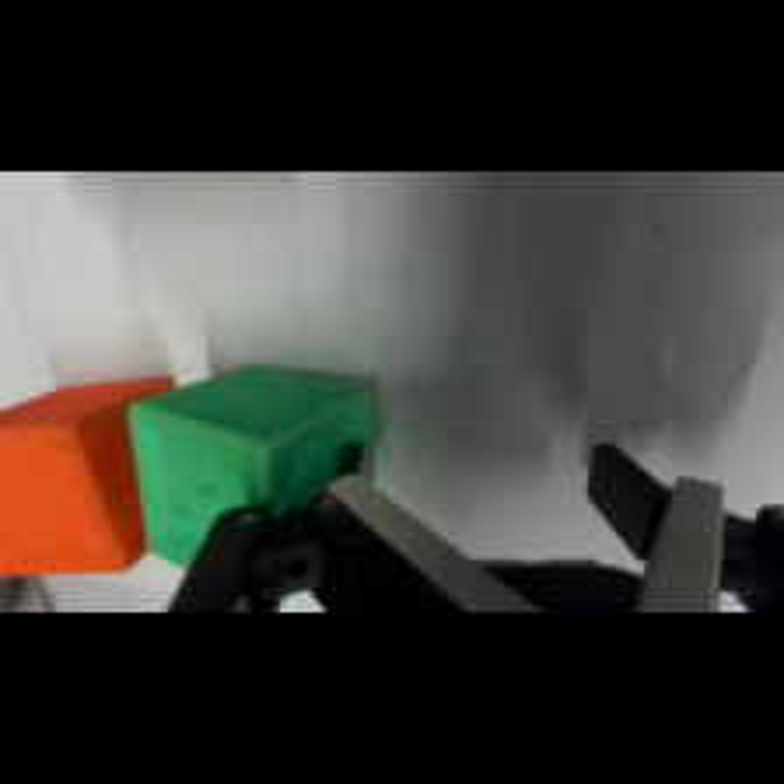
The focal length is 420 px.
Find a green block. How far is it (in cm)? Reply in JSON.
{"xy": [271, 439], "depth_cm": 10.9}
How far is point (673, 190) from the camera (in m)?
0.132
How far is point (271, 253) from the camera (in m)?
0.151
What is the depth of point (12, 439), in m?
0.130
